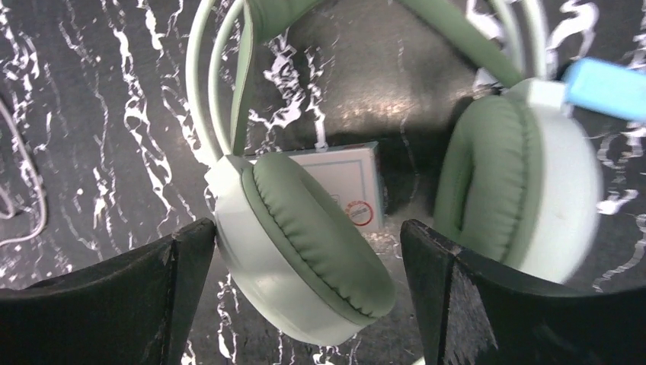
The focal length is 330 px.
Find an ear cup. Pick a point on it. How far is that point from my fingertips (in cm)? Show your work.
Where the fingertips would meet: at (306, 225), depth: about 14.9 cm
Ear cup: at (312, 232), depth: about 12.8 cm
Ahead = object depth - fingertip depth = 12.8 - 14.9 = -2.1 cm
Right of the fingertips: about 0.4 cm
Down from the fingertips: about 0.0 cm
Total distance = sqrt(ahead^2 + right^2 + down^2) = sqrt((-2.1)^2 + 0.4^2 + 0.0^2) = 2.1 cm
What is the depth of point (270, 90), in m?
0.24
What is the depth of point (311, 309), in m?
0.13
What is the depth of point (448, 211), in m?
0.19
